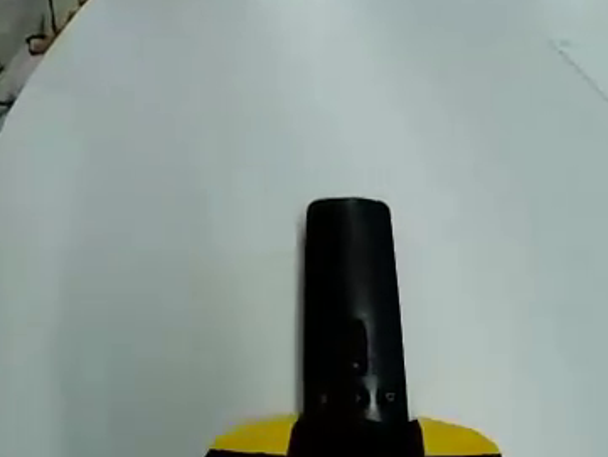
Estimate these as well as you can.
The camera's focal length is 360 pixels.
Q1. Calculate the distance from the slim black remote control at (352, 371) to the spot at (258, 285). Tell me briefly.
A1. 6.8 cm or so.

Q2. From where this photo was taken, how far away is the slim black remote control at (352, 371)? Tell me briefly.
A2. It's roughly 11.1 cm from the lens.

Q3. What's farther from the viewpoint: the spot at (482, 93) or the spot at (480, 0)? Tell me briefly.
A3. It would be the spot at (480, 0).

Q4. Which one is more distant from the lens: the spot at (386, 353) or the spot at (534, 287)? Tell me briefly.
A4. The spot at (534, 287) sits farther back.

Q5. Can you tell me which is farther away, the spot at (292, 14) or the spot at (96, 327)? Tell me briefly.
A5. The spot at (292, 14), it's more distant.

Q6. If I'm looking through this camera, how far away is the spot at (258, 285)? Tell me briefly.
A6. The spot at (258, 285) sits about 16.4 cm away.

